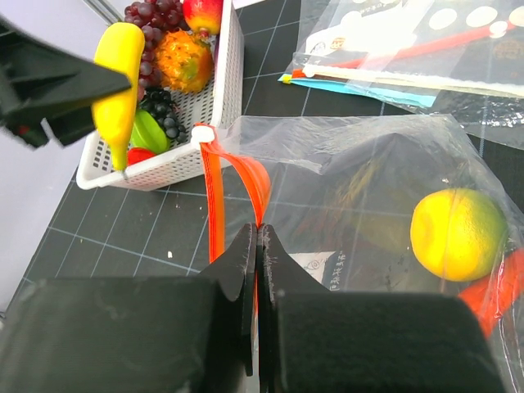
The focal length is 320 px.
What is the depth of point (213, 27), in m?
0.501
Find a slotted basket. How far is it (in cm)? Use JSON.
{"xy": [215, 106], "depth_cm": 37.9}
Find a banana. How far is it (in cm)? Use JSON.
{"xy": [120, 45], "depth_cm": 27.3}
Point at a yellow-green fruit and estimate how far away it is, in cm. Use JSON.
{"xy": [459, 227], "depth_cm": 26.7}
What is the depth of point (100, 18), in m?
0.775
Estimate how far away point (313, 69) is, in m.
0.452
